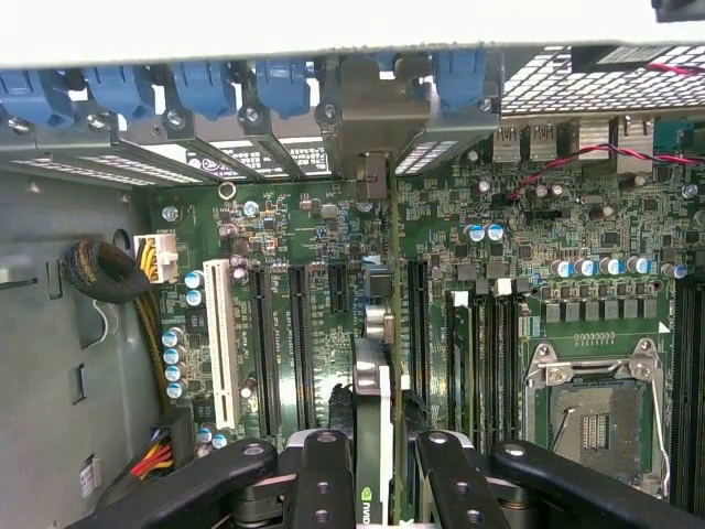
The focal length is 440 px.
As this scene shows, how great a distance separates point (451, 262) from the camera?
8.91 inches

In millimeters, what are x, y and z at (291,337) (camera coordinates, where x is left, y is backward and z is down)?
(32, -229, 36)

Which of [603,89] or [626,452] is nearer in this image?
[603,89]

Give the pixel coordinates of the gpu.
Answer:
(372,379)

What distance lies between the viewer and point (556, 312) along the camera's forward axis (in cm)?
22.4

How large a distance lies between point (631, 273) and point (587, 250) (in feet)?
0.09

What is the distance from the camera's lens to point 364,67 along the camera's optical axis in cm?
11.0

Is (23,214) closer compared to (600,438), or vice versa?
(23,214)

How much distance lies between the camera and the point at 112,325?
0.18 m

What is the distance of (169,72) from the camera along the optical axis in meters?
0.11

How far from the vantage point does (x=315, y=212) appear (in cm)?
22.2

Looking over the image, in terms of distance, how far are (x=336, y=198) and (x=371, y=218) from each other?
0.02 meters

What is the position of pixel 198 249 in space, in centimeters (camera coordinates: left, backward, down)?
(7.9, -22.4, -1.0)

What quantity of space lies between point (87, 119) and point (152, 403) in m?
0.16

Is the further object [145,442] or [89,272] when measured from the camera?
[145,442]

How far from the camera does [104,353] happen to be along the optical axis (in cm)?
18.9

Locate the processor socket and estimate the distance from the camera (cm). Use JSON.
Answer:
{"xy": [595, 414], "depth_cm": 23.4}

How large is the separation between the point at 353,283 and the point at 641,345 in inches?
6.28

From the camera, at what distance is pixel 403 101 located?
0.368ft
